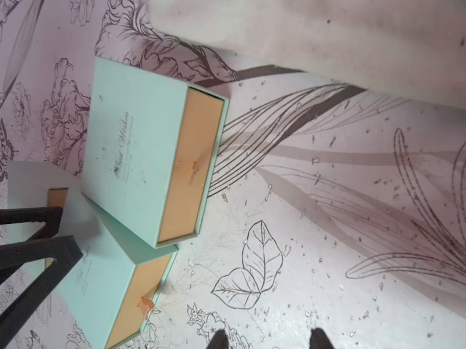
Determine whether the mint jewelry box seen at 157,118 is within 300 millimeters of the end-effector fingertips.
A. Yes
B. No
A.
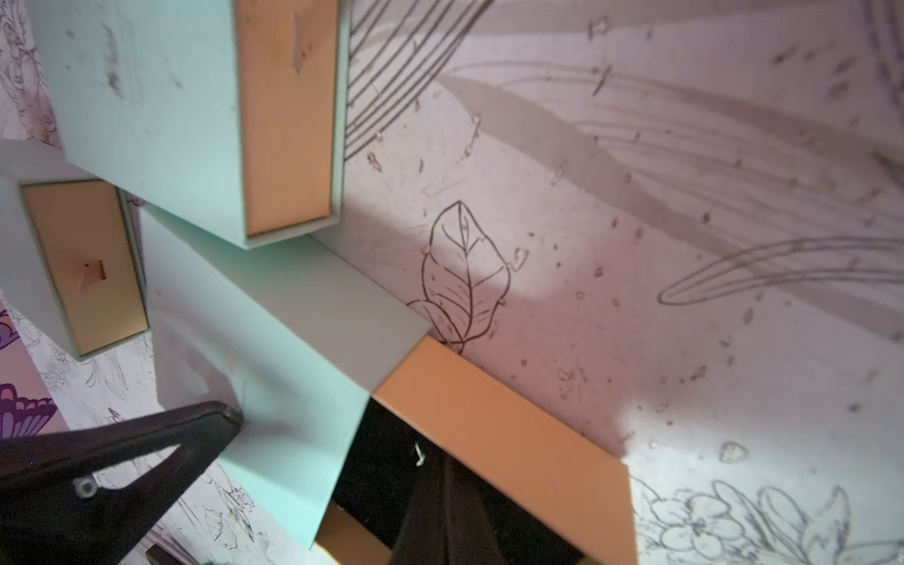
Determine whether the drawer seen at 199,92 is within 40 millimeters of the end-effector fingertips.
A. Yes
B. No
B.
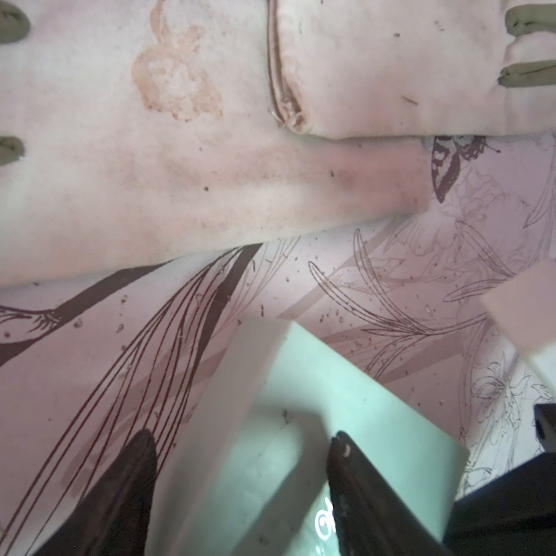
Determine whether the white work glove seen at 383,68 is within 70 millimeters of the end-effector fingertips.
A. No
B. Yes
A.
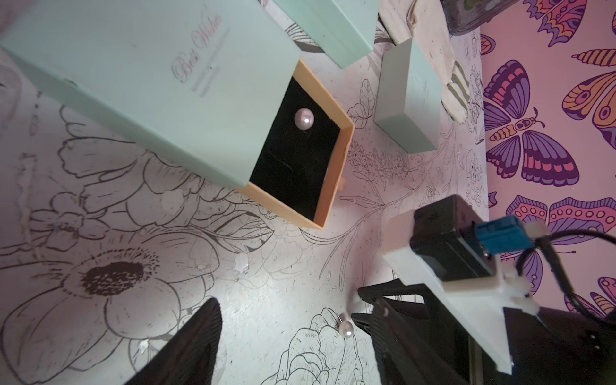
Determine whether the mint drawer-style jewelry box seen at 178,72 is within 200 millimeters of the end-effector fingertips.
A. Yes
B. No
A.
